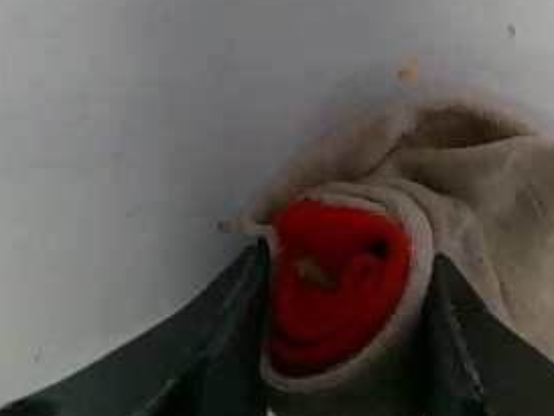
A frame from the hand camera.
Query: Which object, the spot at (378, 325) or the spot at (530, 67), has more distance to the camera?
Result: spot at (530, 67)
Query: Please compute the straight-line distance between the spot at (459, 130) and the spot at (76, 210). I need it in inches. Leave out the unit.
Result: 2.8
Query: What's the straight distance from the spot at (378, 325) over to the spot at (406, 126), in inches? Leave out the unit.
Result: 1.6
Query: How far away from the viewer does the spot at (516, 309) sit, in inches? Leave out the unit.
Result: 6.7
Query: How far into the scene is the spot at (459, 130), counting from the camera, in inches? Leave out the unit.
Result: 5.9
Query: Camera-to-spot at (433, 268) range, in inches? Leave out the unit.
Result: 5.2
